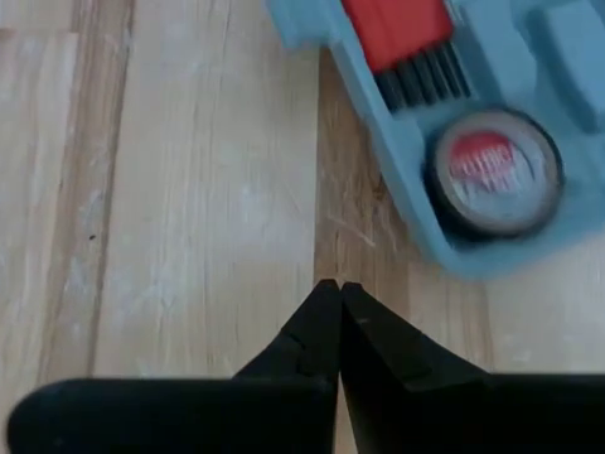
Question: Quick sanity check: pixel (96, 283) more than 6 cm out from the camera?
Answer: Yes

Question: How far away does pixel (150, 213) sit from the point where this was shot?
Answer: Approximately 14.3 cm

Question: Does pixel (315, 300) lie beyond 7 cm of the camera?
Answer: Yes

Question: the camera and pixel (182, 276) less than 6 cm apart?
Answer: No

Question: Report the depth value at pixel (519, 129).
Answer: Approximately 14.0 cm

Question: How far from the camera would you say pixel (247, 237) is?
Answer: Approximately 14.4 cm

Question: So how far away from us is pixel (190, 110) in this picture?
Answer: Approximately 15.1 cm

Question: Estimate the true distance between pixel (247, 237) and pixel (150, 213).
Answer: Approximately 3.5 cm

